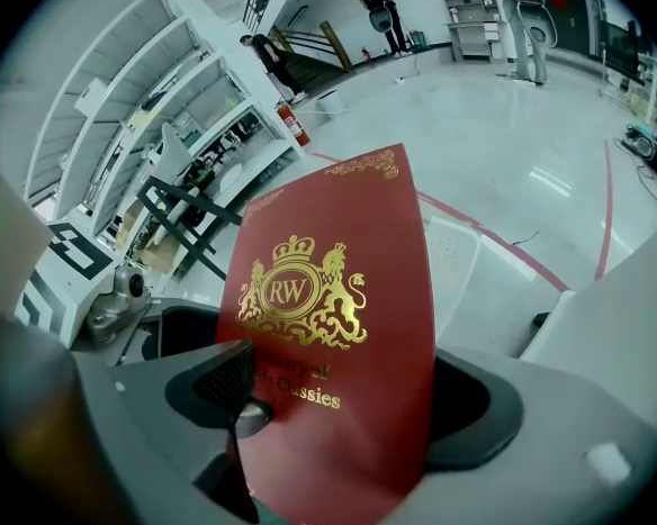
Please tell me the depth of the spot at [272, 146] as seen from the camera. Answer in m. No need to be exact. 1.28 m
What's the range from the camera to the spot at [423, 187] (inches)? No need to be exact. 21 in
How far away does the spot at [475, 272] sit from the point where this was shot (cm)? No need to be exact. 34 cm
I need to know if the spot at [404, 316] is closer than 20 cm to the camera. Yes
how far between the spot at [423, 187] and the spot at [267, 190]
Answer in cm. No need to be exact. 113 cm
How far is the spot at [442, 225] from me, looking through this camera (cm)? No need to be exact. 23 cm
